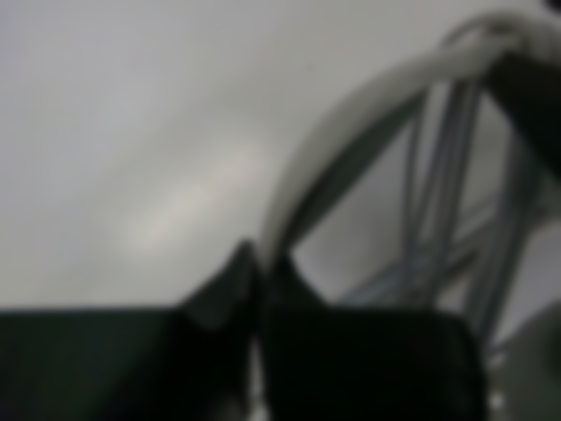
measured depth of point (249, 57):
271 millimetres
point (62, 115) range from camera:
278 millimetres
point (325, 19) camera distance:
266 millimetres
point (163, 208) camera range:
287 millimetres
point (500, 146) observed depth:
278 millimetres
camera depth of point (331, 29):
267 millimetres
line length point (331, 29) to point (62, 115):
227 millimetres
